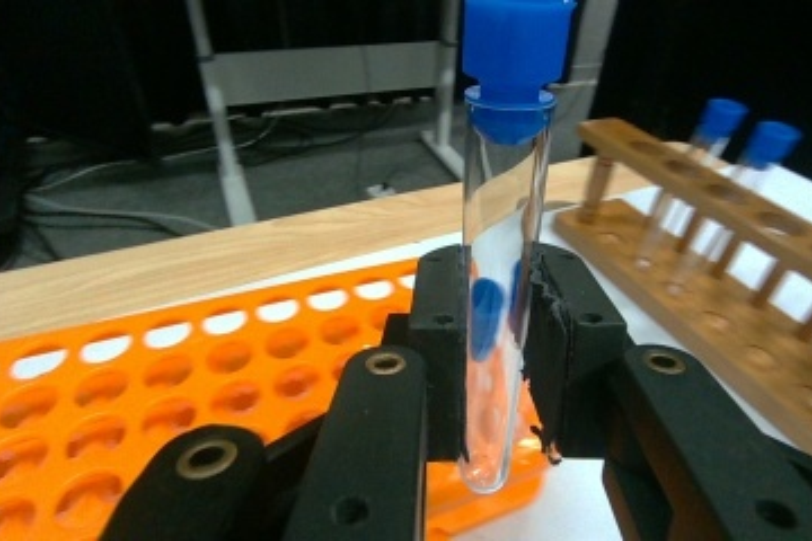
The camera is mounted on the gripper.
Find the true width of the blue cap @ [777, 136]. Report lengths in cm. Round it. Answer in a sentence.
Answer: Measured across, the blue cap @ [777, 136] comes to 2cm.
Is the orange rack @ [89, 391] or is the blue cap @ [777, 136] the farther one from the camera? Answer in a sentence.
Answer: Of the orange rack @ [89, 391] and the blue cap @ [777, 136], the one farther from the camera is the blue cap.
